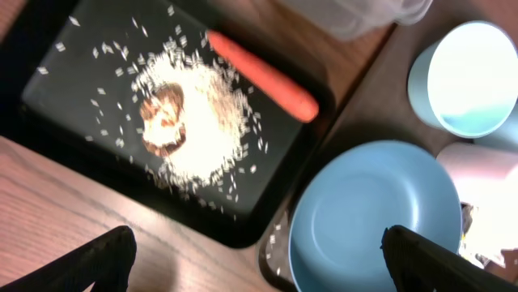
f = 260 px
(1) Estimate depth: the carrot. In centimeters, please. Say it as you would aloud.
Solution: Twenty-six centimetres.
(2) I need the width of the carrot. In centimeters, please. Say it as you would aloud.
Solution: Two centimetres.
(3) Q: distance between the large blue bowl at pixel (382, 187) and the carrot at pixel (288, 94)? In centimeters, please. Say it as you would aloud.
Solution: Seventeen centimetres.
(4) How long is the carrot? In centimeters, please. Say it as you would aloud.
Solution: Fourteen centimetres.
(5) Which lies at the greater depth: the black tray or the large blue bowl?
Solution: The large blue bowl.
